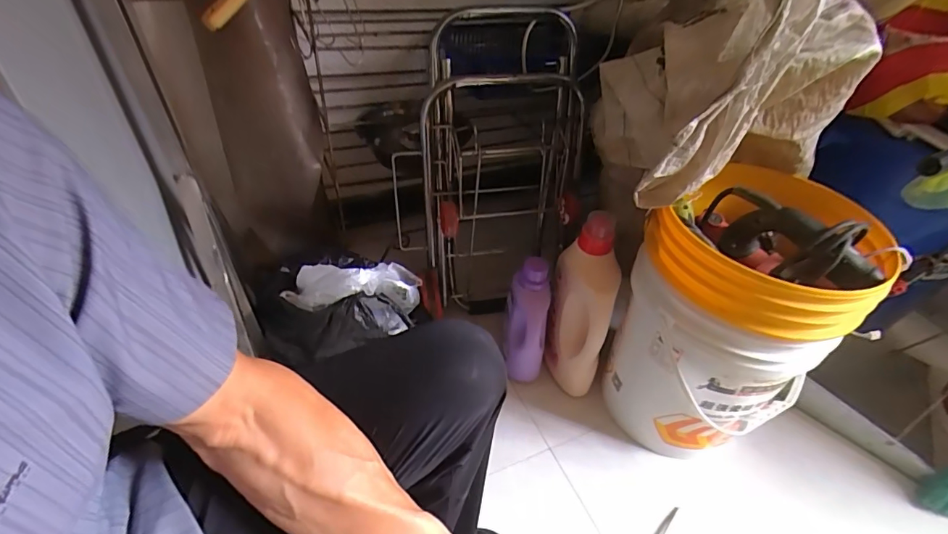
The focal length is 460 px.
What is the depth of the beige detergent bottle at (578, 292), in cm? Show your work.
Endpoints: (606, 211), (562, 390)
True size ≈ 35.2 cm
Size in pixels = √((606 - 562)² + (390 - 211)²) = 184 px
Distance from the camera = focal length · true size / size in pixels = 460 · 35.2 / 184 = 88.0 cm
